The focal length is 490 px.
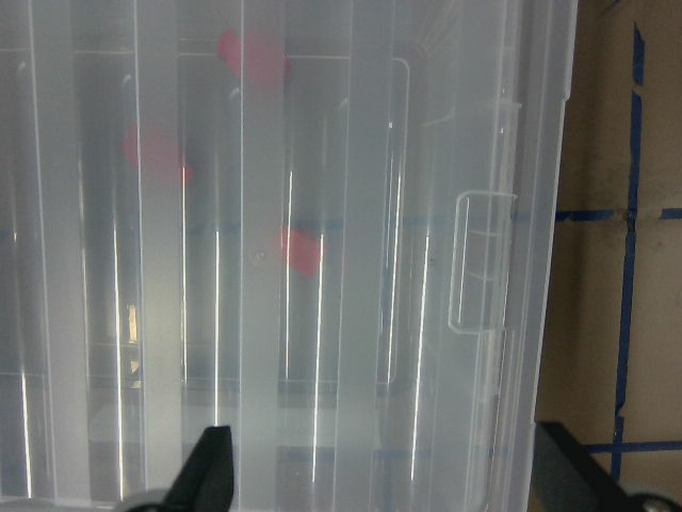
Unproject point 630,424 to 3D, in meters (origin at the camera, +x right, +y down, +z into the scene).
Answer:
(0.290, 0.176, 0.503)

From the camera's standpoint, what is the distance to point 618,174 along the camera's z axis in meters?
0.468

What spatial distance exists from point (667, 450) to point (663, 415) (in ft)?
0.131

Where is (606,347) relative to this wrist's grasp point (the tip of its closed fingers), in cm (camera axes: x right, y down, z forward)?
(24.8, 3.4, 33.1)

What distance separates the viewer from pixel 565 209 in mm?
473

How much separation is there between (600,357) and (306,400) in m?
0.327

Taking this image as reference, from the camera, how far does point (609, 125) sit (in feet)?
1.513

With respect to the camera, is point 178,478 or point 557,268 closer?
point 178,478

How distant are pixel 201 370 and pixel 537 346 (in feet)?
0.704

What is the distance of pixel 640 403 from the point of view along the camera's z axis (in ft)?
1.639

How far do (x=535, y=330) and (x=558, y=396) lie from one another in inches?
9.60

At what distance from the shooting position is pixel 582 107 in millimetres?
460

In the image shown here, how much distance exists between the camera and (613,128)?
0.462 m

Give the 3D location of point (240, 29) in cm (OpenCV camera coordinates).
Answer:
(-6.3, -13.1, 28.8)

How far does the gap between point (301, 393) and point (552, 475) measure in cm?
21.4

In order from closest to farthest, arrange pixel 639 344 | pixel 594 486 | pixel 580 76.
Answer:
1. pixel 594 486
2. pixel 580 76
3. pixel 639 344

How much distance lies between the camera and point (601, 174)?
18.41 inches

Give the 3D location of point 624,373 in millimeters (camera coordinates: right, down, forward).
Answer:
(280, 122, 495)

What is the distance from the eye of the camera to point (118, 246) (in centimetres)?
31.6

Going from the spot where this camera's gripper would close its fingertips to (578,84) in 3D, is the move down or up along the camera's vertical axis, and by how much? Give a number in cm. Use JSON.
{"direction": "up", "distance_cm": 21.6}

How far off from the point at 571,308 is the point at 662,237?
0.110 m

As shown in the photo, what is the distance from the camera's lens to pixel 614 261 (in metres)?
0.479

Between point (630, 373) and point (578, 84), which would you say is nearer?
point (578, 84)

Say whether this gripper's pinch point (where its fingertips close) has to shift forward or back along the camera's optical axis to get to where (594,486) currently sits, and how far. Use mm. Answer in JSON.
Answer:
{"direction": "back", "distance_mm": 49}

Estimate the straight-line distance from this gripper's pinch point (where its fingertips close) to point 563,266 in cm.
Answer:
38.0

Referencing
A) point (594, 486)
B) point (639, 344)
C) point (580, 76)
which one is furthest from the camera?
point (639, 344)
